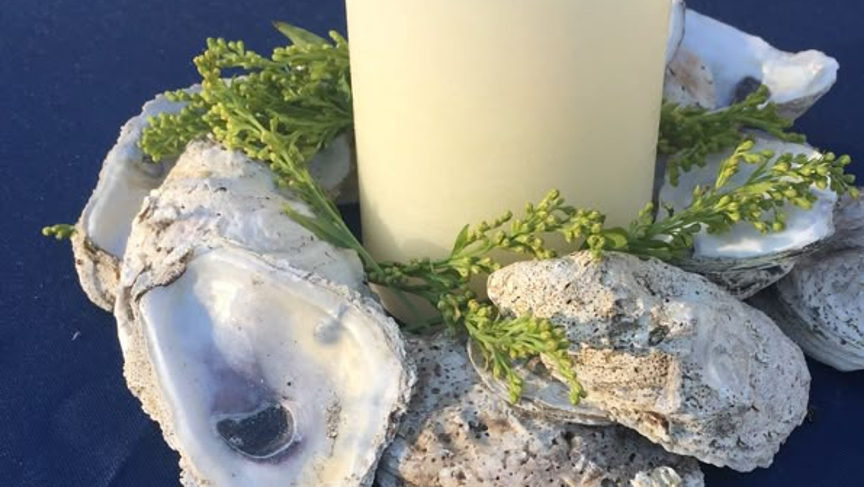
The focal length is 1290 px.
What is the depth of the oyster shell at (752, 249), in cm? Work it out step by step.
Edges: (684, 266), (837, 202)
True span ≈ 4.0 cm
Span in pixels = √((837 - 684)² + (266 - 202)²) = 166 px
Depth = focal length · true span / span in pixels = 1290 · 4.0 / 166 = 31.1 cm
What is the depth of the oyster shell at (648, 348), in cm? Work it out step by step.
Edges: (496, 271), (802, 424)
True span ≈ 7.4 cm
Span in pixels = √((802 - 496)² + (424 - 271)²) = 342 px
Depth = focal length · true span / span in pixels = 1290 · 7.4 / 342 = 27.9 cm
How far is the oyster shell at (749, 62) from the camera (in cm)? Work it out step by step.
Edges: (672, 30), (834, 85)
True span ≈ 5.0 cm
Span in pixels = √((834 - 672)² + (85 - 30)²) = 171 px
Depth = focal length · true span / span in pixels = 1290 · 5.0 / 171 = 37.7 cm
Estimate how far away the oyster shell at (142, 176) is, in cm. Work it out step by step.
Edges: (77, 278), (348, 138)
True span ≈ 8.0 cm
Span in pixels = √((348 - 77)² + (278 - 138)²) = 305 px
Depth = focal length · true span / span in pixels = 1290 · 8.0 / 305 = 33.8 cm
